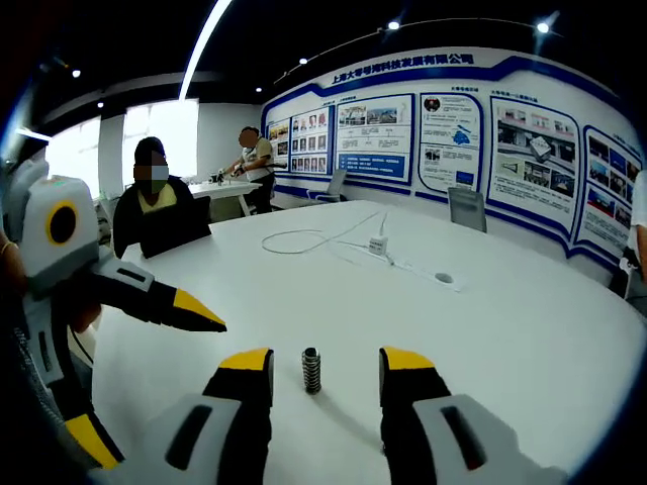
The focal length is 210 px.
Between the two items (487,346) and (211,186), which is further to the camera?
(211,186)

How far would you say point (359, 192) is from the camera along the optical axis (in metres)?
2.72

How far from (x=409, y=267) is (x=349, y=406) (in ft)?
1.10

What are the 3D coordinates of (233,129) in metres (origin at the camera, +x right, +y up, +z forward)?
(-2.060, 2.623, 3.783)

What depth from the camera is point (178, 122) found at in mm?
2877

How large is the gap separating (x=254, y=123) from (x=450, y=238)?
488.7 cm

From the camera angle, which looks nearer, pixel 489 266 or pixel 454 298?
pixel 454 298

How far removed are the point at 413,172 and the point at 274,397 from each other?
2.35 metres

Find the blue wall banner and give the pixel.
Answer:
(404, 68)

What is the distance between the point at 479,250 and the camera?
553 millimetres

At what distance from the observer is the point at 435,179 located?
1902 mm

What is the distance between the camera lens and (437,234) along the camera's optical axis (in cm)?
67.2

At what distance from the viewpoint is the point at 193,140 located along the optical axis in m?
3.28

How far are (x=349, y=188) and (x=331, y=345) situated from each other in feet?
9.11

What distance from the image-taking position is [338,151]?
2777 millimetres

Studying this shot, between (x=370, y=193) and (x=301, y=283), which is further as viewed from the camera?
(x=370, y=193)

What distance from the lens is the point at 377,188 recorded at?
248.3cm

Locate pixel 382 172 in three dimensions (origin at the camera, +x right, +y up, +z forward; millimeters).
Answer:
(659, 924, 2360)
